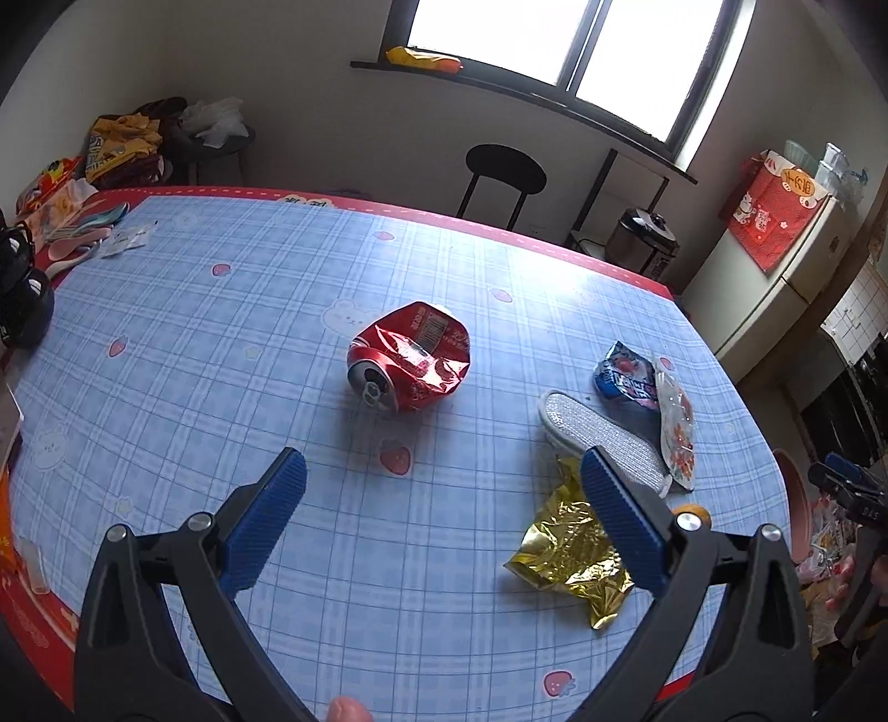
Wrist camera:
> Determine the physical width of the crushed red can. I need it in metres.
0.106 m.
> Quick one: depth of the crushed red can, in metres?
0.276 m.
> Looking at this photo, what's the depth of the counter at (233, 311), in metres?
0.309 m.
